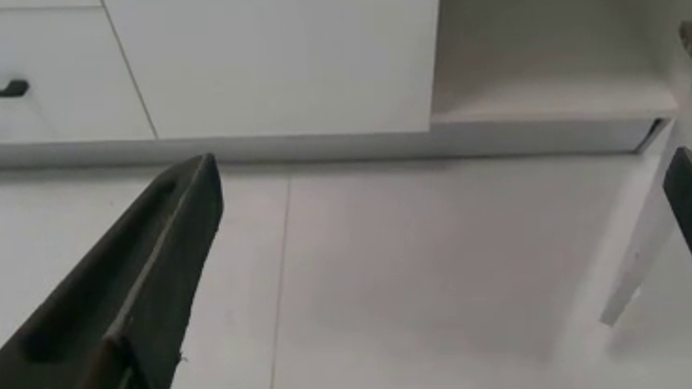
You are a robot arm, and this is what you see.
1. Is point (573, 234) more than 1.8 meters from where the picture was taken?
No
